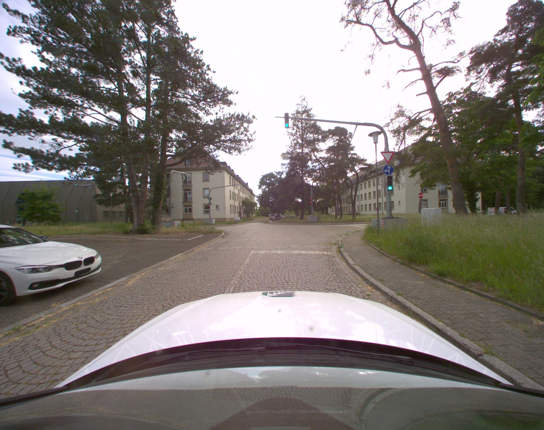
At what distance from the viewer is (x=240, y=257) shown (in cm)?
721

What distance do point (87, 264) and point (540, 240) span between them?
8.89m

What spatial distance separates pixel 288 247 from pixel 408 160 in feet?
38.6

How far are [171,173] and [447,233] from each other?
161 feet

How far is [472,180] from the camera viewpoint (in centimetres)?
1743

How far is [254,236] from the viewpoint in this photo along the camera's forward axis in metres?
14.4

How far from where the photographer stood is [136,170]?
20.3 m

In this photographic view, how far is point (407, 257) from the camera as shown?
559 centimetres

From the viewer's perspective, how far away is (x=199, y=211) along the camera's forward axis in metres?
44.8

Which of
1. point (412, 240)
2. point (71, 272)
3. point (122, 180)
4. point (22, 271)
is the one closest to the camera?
point (22, 271)

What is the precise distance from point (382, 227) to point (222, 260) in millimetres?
7297

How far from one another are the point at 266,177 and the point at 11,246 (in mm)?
51881

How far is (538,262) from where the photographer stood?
313 cm

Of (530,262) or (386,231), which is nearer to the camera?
(530,262)

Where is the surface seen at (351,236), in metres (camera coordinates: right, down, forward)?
(4.87, 1.43, 13.12)

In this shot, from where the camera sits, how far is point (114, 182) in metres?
34.8

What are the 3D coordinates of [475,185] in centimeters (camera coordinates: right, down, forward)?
(1983, -277, 2027)

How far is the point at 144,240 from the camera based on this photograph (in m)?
12.7

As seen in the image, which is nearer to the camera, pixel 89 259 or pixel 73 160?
pixel 89 259

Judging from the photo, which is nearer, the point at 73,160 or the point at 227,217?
the point at 73,160

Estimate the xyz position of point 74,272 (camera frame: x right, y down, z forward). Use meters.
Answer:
(-4.32, 1.24, 4.37)

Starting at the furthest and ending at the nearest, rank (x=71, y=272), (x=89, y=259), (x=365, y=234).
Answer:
1. (x=365, y=234)
2. (x=89, y=259)
3. (x=71, y=272)

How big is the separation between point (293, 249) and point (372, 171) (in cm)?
2598
